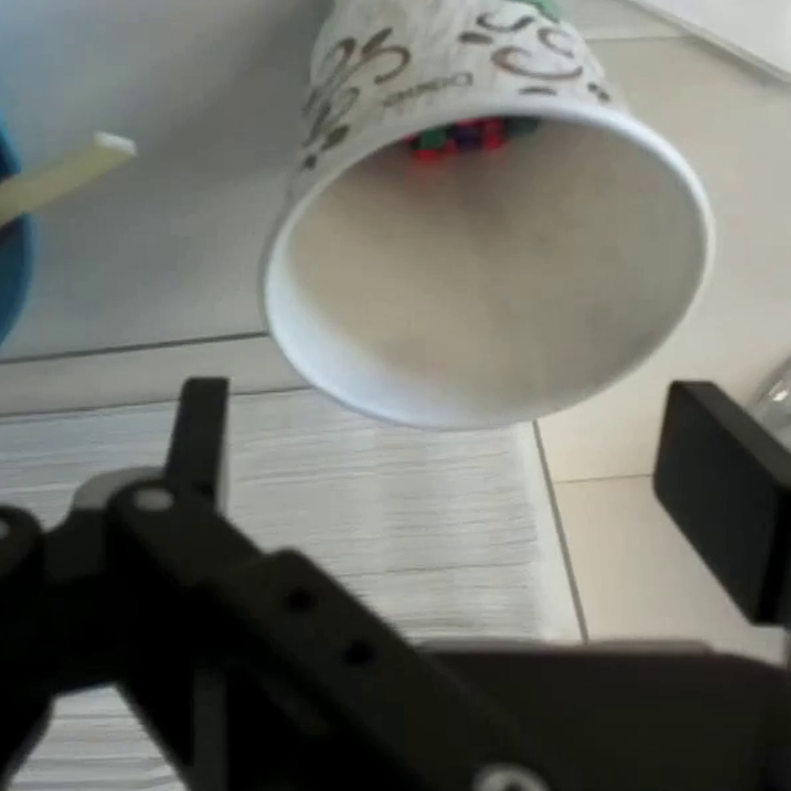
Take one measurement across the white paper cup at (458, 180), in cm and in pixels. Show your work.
Actual size ~ 7.9 cm
Endpoints: (305, 144), (711, 240)
Size in the image = sqrt((711 - 305)**2 + (240 - 144)**2) = 417 px
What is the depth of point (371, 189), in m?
0.259
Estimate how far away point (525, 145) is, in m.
0.258
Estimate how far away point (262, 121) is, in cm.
30.0
